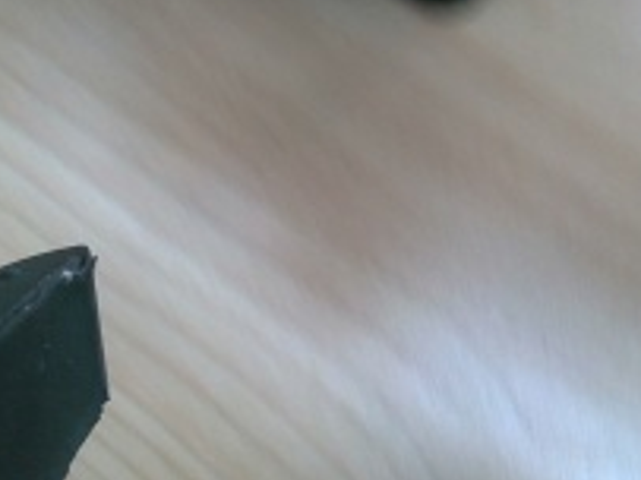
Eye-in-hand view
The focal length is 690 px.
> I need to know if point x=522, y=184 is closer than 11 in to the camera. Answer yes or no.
Yes.
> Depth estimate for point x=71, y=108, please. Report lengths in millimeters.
194 mm.
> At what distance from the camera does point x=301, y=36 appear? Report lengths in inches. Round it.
8 in.
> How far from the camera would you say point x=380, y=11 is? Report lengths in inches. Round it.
8 in.
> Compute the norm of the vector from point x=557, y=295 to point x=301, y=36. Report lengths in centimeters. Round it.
11 cm.
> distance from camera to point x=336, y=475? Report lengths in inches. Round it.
6 in.
